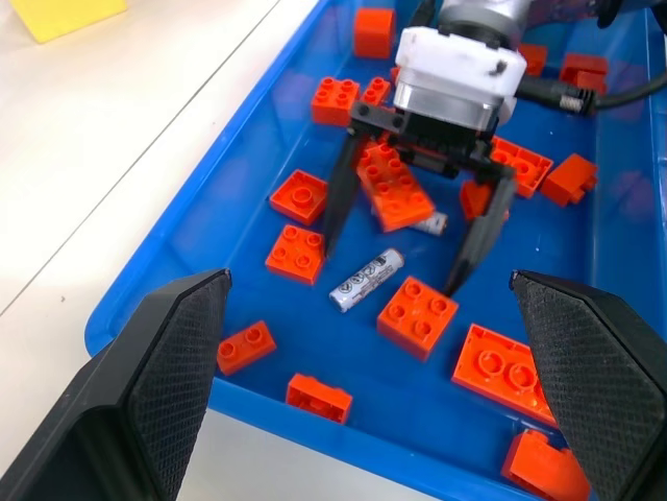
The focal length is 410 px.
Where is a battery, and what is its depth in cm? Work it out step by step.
Pixel: (365, 280)
Edge pixels: (337, 303), (400, 254)
Apparent size = √((400 - 337)² + (303 - 254)²) = 80 px
Actual size ≈ 4.5 cm
Distance = focal length × actual size / apparent size = 410 × 4.5 / 80 = 23.1 cm
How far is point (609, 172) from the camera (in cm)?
24.5
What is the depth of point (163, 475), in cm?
6.4
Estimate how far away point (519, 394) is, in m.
0.186
